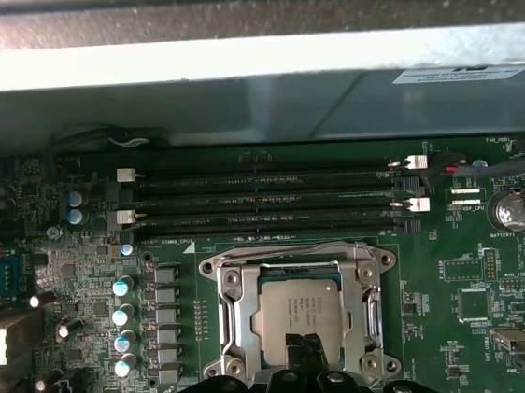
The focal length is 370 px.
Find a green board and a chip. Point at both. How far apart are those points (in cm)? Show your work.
Green board: at (466, 278), depth ≈ 19.4 cm
Chip: at (296, 306), depth ≈ 18.7 cm
Offset in the image plane ≈ 9.1 cm
Depth offset = 19.4 - 18.7 = 0.7 cm
Straight-line distance = √(offset in the image plane² + depth offset²) = √(9.1² + 0.7²) = 9.1 cm
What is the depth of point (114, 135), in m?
0.17
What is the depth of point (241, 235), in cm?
19.5
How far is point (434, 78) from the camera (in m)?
0.10
